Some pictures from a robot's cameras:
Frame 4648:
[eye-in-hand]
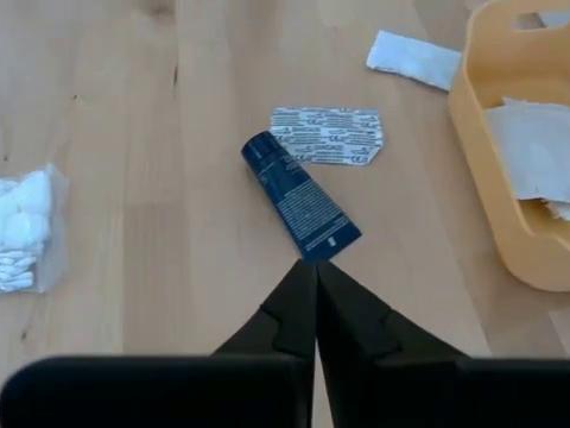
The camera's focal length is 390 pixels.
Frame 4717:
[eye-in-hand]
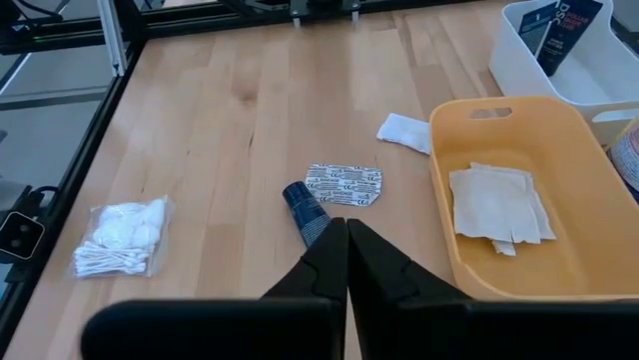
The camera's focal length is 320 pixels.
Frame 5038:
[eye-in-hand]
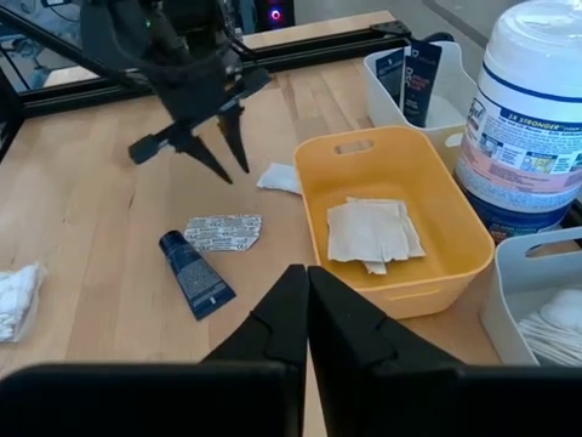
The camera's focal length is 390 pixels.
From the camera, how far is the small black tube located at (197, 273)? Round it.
40 cm.
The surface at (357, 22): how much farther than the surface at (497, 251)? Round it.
49 cm.
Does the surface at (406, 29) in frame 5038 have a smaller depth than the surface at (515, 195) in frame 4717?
No.
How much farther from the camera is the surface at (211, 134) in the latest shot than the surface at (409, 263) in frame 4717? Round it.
53 cm.
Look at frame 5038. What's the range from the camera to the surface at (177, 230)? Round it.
47 cm.
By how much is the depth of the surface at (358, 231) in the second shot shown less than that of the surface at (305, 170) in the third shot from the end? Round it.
21 cm.
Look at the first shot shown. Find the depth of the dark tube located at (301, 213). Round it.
27 cm.
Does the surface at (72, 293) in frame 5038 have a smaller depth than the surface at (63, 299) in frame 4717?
No.
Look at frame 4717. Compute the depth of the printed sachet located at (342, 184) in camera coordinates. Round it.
39 cm.
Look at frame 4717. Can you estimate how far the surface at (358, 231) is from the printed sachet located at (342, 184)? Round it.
30 cm.
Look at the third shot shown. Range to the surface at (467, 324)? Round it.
36 cm.
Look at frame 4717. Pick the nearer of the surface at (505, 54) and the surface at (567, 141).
The surface at (567, 141).
